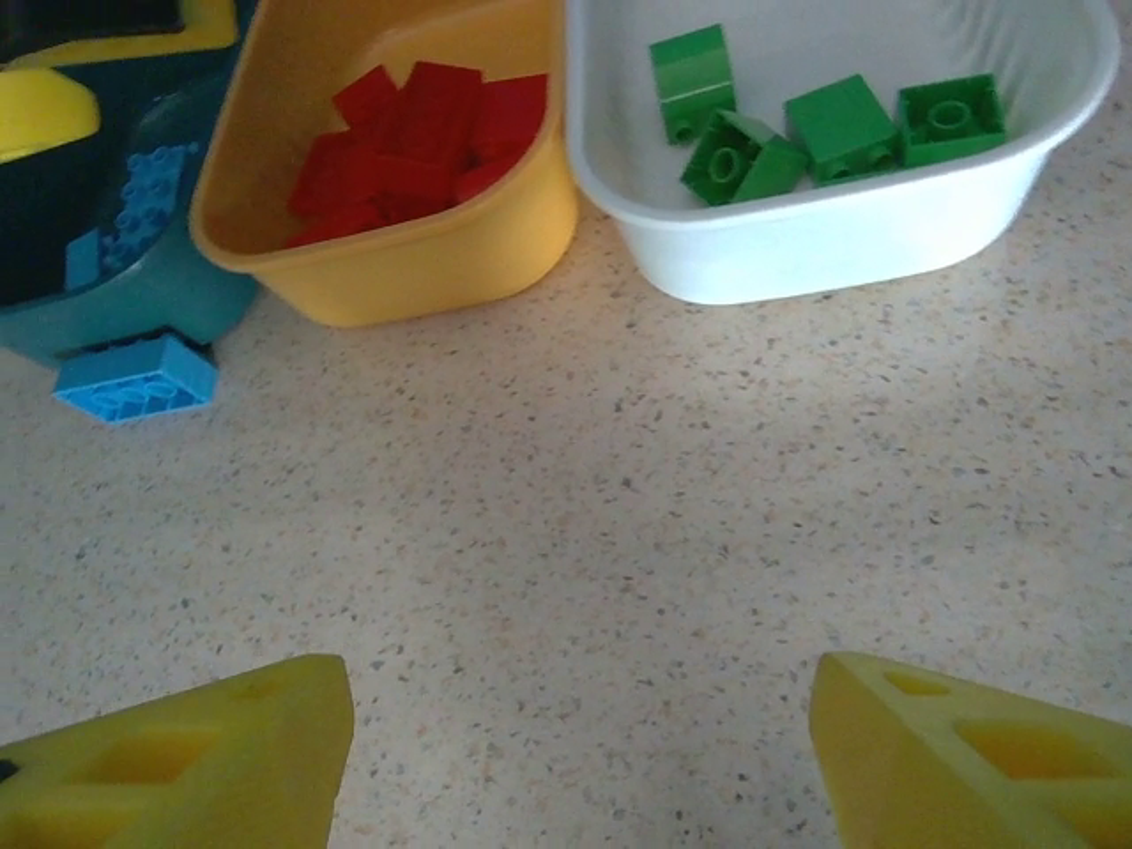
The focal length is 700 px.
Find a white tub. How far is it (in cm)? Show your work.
Pixel: (906, 221)
Edge pixels: (570, 152), (1049, 152)
Size in pixels = 1049 - 570 = 479 px
Real size: about 14.0 cm
Distance from the camera = focal length * real size / size in pixels = 700 * 14.0 / 479 = 20.5 cm
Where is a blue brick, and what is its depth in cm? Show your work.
Pixel: (147, 379)
Edge pixels: (56, 395), (212, 365)
Size in pixels = sqrt((212 - 56)^2 + (395 - 365)^2) = 159 px
Real size: about 7.1 cm
Distance from the camera = focal length * real size / size in pixels = 700 * 7.1 / 159 = 31.3 cm
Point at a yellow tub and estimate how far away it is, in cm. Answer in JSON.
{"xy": [469, 255], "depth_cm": 26.4}
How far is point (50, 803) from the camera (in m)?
0.058
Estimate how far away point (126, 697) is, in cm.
27.1
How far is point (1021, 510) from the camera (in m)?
0.208
